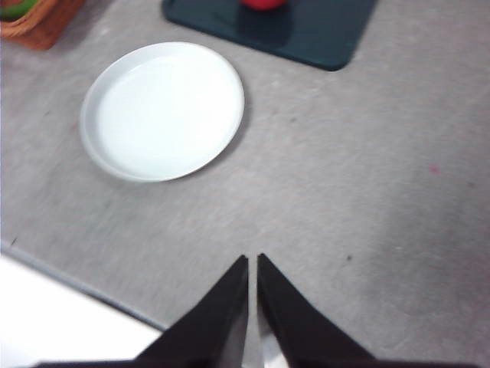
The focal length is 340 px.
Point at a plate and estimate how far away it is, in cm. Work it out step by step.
Location: (162, 111)
Edges: (81, 111), (243, 111)
Apparent size = 243 − 81 = 162 px
True size ≈ 18.6 cm
Distance from the camera = focal length × true size / apparent size = 340 × 18.6 / 162 = 39.0 cm
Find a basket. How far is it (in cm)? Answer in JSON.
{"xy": [38, 30], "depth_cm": 42.9}
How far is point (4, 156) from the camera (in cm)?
40.8
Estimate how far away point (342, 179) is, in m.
0.369
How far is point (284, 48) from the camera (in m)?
0.433
